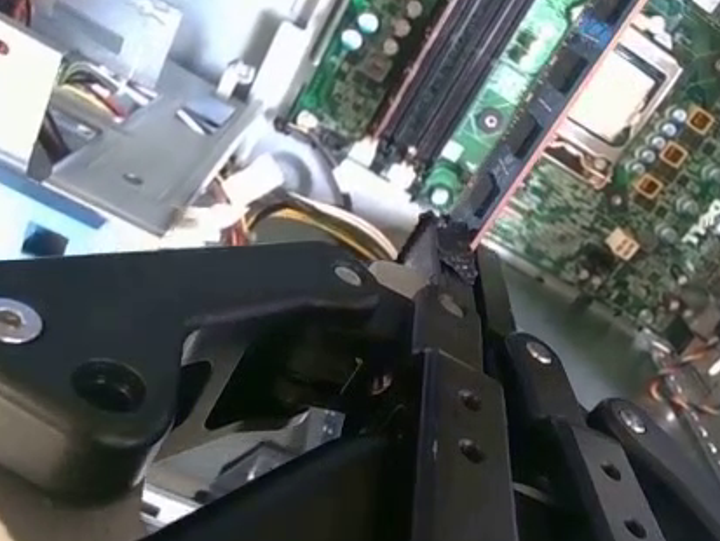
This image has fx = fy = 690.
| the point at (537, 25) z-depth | 30cm |
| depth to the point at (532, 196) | 34cm |
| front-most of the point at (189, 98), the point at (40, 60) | the point at (40, 60) |
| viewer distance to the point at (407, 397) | 9cm |
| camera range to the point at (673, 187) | 33cm |
